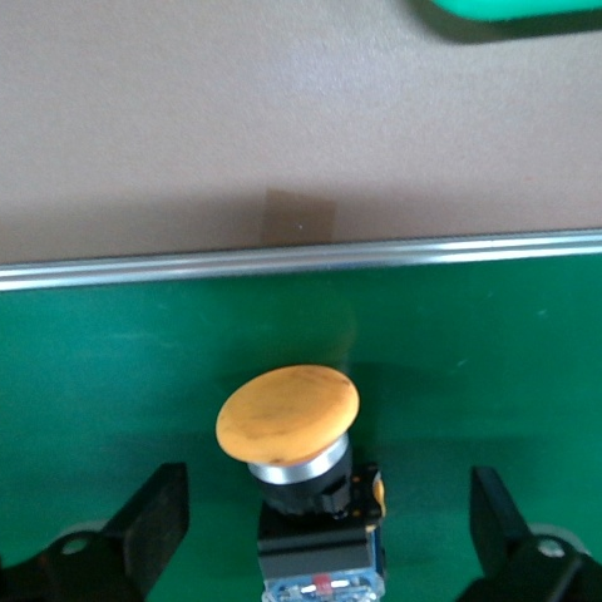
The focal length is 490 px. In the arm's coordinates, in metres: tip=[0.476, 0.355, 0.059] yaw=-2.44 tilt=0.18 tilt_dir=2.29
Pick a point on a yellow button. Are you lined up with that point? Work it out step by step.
Yellow button: pixel (289, 415)
Spot straight below the gripper: (333, 479)
Error right in the image ≈ -0.011 m
Error up in the image ≈ 0.034 m
Image right, in the arm's axes = (cos(yaw), sin(yaw)) = (cos(-2.44), sin(-2.44)) = (-0.764, -0.645)
Image up, in the arm's axes = (-sin(yaw), cos(yaw)) = (0.645, -0.764)
Move = error right × image right + error up × image up = -0.011 × (-0.764, -0.645) + 0.034 × (0.645, -0.764) = (0.030, -0.019) m
Goal = tip + move = (0.476, 0.355) + (0.030, -0.019) = (0.506, 0.336) m
Distance to move = √(0.030² + (-0.019)²) = 0.036 m
Lined up (within 0.02 m)? 0.036 ≥ 0.02, so no
